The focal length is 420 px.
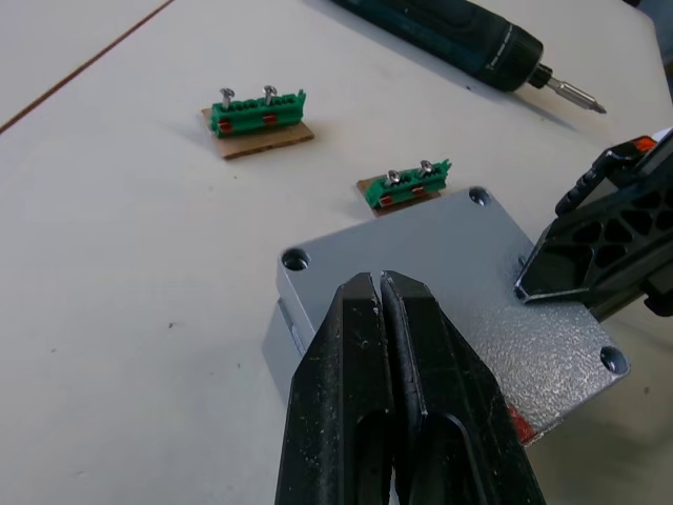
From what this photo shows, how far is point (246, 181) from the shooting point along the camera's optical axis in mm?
197

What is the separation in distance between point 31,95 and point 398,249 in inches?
7.10

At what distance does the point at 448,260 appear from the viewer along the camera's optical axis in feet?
0.42

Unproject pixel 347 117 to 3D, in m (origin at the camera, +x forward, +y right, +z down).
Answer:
(0.240, 0.006, -0.077)

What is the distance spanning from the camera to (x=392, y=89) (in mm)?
268

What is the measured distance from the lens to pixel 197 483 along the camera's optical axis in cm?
13.0

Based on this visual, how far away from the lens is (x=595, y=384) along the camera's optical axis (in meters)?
0.11

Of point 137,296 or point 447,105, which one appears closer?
point 137,296

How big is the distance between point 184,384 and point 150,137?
0.12m

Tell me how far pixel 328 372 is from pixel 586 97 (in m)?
0.31

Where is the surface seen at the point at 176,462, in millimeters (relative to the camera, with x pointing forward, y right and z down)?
(131, -51, 67)

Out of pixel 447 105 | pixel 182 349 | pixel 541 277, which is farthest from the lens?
pixel 447 105

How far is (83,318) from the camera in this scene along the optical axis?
0.474ft

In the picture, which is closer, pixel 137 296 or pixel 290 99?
pixel 137 296

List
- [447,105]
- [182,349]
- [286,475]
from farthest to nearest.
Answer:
[447,105] > [182,349] > [286,475]

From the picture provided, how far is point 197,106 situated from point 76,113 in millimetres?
54

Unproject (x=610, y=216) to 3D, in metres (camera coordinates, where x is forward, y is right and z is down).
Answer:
(0.131, 0.087, -0.011)

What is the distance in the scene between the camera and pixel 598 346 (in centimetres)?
11.5

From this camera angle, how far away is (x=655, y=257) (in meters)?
0.13

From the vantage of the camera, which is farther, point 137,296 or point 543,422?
point 137,296

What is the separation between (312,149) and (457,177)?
8.7 centimetres

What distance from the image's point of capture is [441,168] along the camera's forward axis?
21.3 cm
